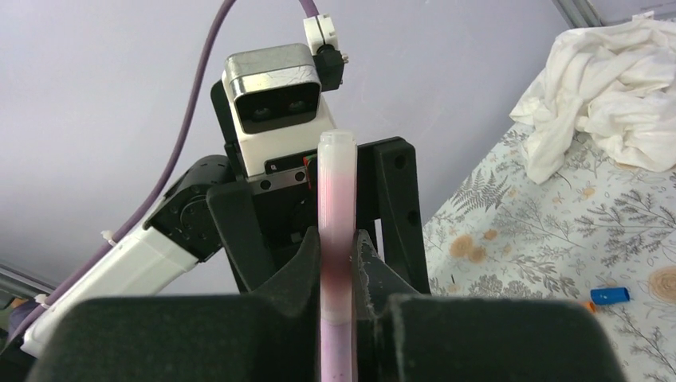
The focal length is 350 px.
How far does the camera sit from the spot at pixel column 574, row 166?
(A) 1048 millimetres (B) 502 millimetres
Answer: (B)
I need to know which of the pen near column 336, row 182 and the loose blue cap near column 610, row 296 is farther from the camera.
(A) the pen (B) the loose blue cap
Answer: (B)
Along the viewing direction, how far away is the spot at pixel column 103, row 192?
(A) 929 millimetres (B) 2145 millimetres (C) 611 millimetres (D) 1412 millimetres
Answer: (C)
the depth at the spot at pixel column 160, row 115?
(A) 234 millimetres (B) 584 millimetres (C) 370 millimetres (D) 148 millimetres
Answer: (B)
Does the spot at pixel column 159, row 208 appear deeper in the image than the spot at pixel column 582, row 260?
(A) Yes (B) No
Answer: (B)
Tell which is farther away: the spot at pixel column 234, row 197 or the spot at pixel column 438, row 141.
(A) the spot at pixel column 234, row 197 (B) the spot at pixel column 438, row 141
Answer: (B)
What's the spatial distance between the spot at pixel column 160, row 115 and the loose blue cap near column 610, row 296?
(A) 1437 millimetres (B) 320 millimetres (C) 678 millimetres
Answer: (C)
